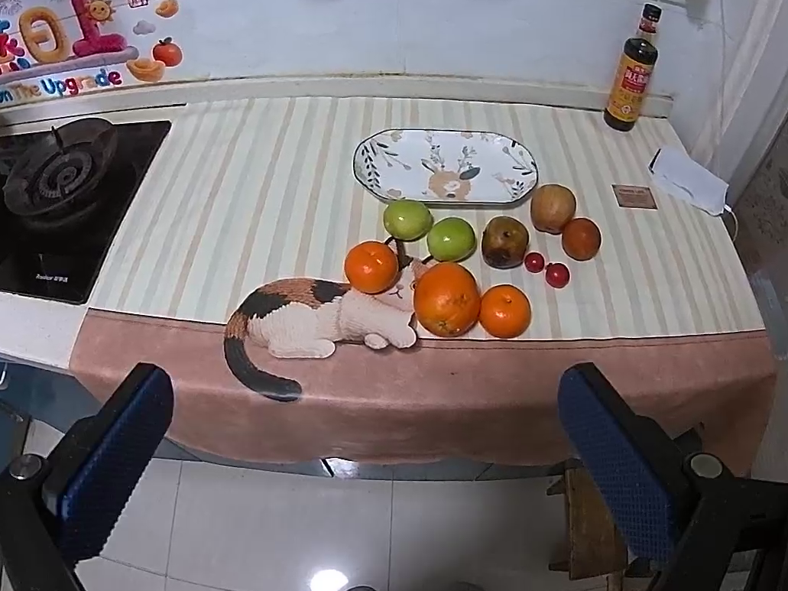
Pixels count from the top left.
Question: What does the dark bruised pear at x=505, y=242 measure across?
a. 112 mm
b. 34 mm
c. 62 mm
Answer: c.

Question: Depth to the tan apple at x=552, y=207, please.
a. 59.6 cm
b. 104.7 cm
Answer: a.

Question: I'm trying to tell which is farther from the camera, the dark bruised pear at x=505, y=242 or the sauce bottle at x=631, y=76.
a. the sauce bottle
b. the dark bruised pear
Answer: a.

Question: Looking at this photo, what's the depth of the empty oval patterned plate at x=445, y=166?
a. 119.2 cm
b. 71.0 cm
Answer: b.

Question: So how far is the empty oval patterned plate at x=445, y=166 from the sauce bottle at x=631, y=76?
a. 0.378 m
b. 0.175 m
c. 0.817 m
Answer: a.

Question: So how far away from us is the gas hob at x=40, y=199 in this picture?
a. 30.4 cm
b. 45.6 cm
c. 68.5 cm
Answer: c.

